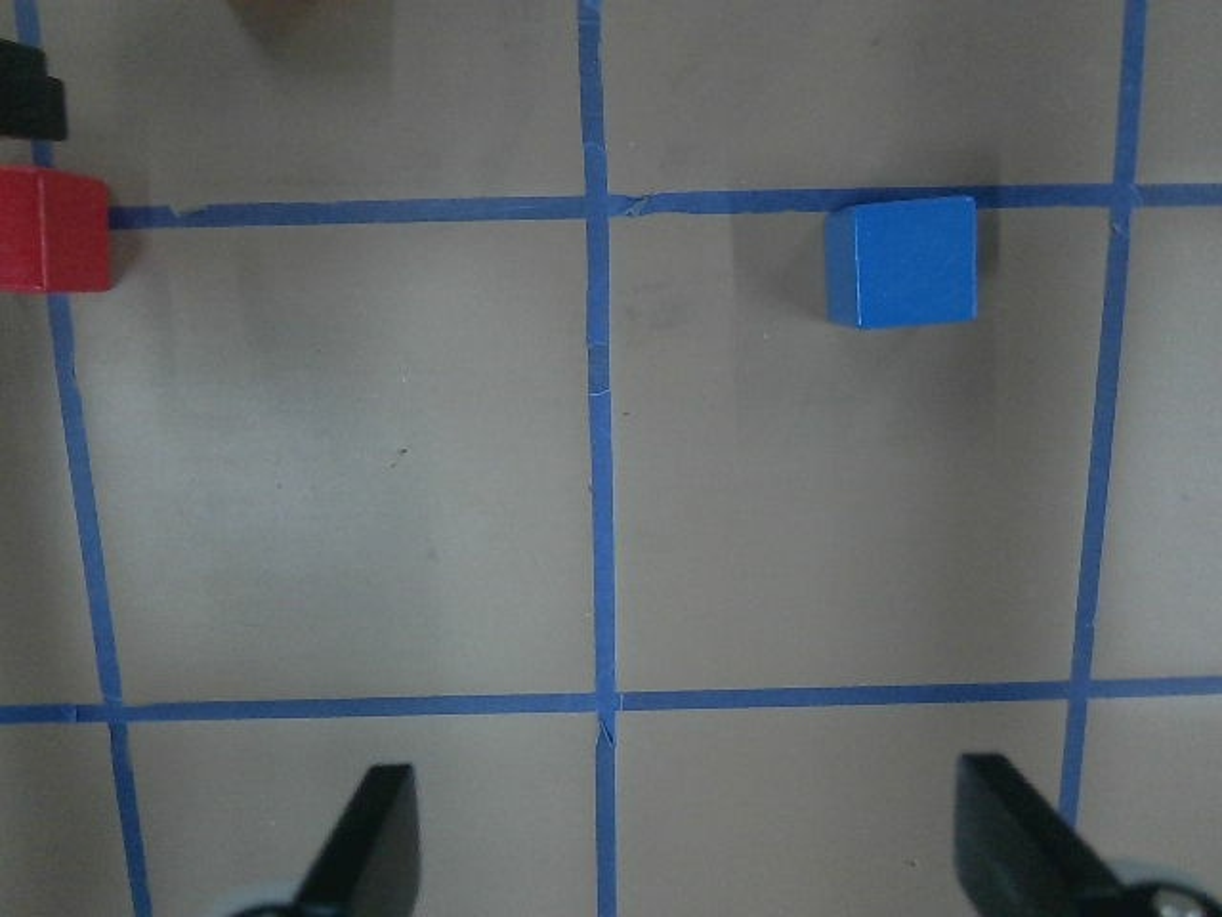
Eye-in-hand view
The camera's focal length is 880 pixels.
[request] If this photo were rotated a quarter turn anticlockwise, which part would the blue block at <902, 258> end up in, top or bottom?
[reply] top
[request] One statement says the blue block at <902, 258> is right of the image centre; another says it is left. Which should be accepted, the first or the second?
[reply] the first
